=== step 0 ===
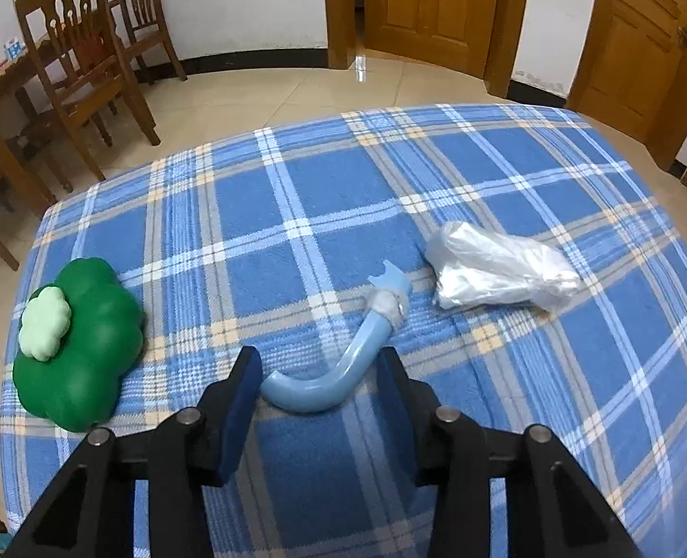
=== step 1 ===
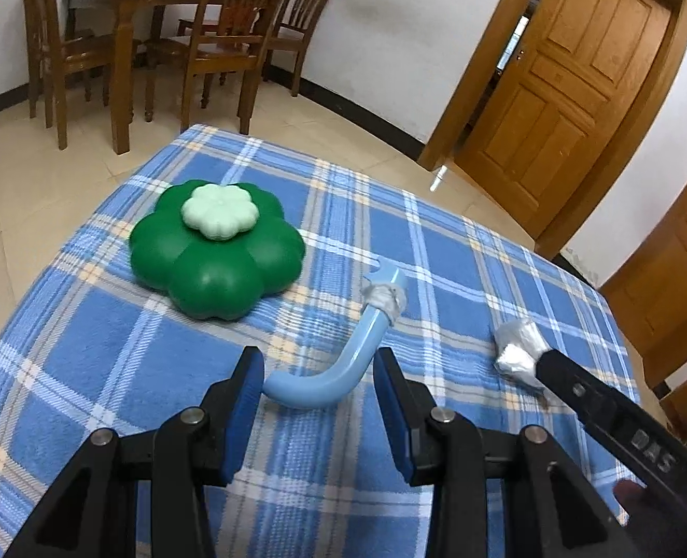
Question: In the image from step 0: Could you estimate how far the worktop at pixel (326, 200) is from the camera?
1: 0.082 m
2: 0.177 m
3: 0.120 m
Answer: 2: 0.177 m

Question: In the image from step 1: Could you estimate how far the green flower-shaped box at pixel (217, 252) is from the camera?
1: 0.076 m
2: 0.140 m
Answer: 2: 0.140 m

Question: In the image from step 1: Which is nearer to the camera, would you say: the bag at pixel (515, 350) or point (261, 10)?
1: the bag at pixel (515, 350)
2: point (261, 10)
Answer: 1: the bag at pixel (515, 350)

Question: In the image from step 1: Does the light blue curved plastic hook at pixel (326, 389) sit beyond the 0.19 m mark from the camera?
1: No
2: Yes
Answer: 1: No

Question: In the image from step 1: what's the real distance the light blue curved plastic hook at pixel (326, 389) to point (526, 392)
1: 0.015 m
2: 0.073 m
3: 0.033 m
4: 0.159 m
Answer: 4: 0.159 m

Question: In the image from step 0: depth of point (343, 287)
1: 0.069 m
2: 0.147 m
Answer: 2: 0.147 m

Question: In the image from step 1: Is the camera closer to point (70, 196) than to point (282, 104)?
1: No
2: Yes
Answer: 2: Yes

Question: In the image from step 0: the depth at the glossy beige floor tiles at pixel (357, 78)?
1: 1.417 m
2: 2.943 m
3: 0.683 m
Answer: 1: 1.417 m

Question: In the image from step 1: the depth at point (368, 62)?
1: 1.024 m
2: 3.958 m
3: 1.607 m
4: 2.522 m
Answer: 3: 1.607 m

